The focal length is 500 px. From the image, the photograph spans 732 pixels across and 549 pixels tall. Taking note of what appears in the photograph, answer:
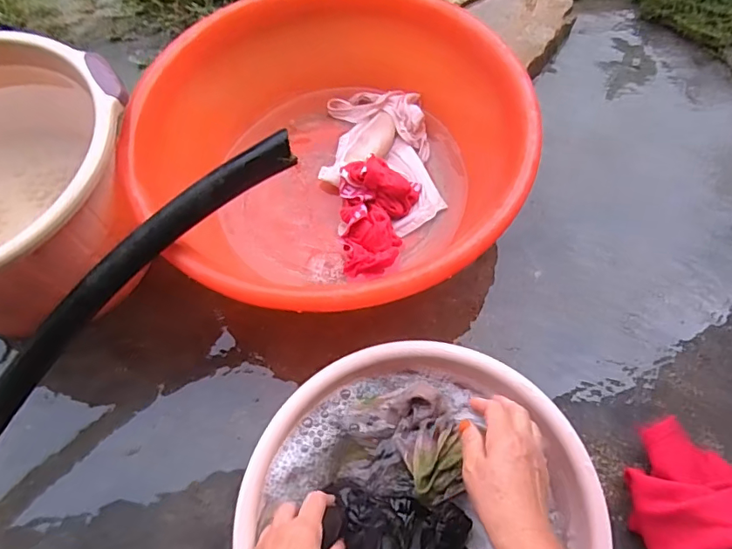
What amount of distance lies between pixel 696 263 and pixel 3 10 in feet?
4.464

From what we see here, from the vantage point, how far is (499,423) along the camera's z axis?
1.426ft

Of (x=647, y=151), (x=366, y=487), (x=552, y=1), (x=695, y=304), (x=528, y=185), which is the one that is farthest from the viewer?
(x=552, y=1)

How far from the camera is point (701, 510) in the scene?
20.16 inches

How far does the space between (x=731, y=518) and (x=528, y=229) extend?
42.8 cm

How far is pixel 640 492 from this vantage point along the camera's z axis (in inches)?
21.40

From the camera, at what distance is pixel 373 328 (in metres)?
0.714

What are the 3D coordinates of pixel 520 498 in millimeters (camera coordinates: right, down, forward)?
(121, 175, 384)

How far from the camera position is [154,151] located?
0.686 meters

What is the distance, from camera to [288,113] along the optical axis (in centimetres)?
84.4

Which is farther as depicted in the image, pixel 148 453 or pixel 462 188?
pixel 462 188

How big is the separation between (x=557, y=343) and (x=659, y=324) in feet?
0.481

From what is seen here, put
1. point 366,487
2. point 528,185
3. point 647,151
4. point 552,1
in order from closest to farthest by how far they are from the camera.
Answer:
point 366,487
point 528,185
point 647,151
point 552,1

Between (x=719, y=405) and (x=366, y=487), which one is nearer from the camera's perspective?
(x=366, y=487)

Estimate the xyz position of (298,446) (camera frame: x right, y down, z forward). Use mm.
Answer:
(-69, 178, 519)

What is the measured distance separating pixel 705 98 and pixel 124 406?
3.609 feet

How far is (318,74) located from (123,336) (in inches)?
20.11

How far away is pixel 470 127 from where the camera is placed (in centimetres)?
76.6

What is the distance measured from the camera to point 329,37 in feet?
2.701

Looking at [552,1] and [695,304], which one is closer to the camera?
[695,304]

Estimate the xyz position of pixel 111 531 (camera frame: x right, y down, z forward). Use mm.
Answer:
(-292, 297, 587)

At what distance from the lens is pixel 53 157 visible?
0.727 meters

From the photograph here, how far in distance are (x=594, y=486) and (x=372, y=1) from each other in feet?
2.425
